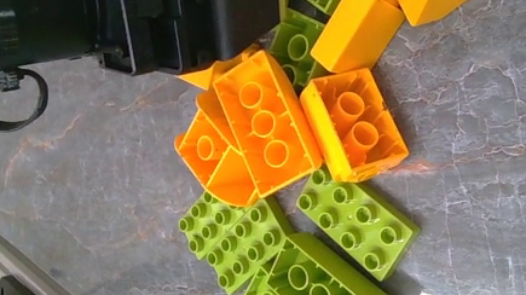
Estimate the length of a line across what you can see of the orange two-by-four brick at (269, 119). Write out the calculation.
Physical span: about 3.5 cm
Opposite edges: (234, 135), (300, 107)
Apparent span = sqrt((300 - 234)^2 + (135 - 107)^2) = 72 px
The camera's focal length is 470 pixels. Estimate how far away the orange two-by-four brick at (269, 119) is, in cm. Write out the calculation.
Depth = focal length * physical span / apparent span = 470 * 3.5 / 72 = 22.8 cm
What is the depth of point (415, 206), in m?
0.227
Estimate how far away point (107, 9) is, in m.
0.186
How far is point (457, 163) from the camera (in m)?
0.214
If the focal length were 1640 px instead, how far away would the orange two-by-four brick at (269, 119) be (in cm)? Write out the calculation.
Depth = focal length * physical span / apparent span = 1640 * 3.5 / 72 = 79.7 cm
